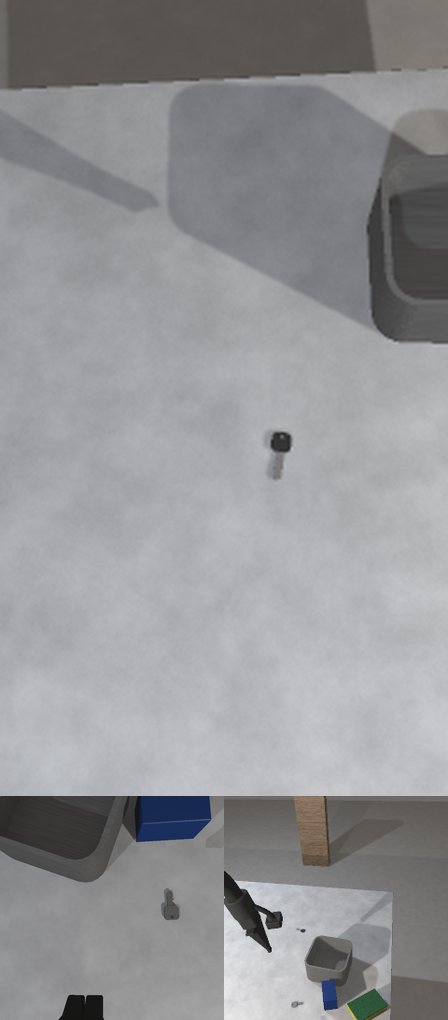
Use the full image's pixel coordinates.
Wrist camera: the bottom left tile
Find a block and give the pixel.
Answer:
(171, 817)

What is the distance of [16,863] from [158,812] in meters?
0.189

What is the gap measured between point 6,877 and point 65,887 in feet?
0.263

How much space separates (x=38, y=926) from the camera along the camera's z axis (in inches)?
11.16

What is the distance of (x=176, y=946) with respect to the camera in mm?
283

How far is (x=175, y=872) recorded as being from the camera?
29.0cm

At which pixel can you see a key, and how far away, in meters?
(171, 908), 0.284 meters

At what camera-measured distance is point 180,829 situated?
10.28 inches

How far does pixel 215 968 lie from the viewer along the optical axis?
0.924ft

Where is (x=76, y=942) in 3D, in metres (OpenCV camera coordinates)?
(-0.046, 0.044, 0.282)

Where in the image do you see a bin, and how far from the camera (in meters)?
(50, 830), 0.290 meters

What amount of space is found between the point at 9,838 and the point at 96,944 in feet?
0.602

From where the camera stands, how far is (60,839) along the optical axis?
0.289 m

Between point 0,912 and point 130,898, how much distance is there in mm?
172

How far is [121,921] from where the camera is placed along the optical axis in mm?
285

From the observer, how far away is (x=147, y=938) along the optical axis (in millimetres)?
284

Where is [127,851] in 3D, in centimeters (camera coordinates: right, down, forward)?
(2.0, -7.4, 29.2)
